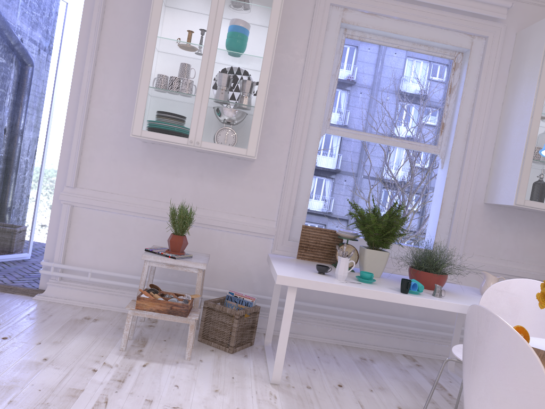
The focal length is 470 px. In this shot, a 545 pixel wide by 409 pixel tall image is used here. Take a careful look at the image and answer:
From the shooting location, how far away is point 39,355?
2.46 meters

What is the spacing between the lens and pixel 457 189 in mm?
3650

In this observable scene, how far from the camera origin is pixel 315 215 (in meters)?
6.92

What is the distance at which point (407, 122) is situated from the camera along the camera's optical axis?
3.71m

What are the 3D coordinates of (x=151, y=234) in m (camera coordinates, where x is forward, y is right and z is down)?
(3.45, -0.89, 0.22)

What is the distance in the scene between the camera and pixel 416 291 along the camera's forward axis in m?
2.63

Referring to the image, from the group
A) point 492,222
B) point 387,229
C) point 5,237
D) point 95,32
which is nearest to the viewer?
point 387,229

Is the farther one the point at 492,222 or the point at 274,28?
the point at 492,222

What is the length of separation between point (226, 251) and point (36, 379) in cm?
158

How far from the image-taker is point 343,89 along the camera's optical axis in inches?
144

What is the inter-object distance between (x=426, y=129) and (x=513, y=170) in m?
0.72

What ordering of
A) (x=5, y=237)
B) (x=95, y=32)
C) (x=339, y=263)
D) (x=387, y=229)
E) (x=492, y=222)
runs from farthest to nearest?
(x=5, y=237)
(x=492, y=222)
(x=95, y=32)
(x=387, y=229)
(x=339, y=263)

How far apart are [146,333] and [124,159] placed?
1235 mm

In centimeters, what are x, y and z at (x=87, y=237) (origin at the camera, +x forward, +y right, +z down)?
(342, -134, 24)

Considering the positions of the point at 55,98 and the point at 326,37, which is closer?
the point at 326,37

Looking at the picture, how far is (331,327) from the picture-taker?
141 inches

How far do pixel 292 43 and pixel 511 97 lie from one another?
167 cm

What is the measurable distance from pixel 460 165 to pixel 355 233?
1.16m

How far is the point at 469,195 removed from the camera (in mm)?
3616

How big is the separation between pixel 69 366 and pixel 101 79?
6.49 ft

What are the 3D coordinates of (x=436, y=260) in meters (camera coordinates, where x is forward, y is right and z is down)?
(3.00, 1.04, 0.35)

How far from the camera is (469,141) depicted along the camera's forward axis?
3.60 meters

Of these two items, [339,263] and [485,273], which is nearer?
[339,263]
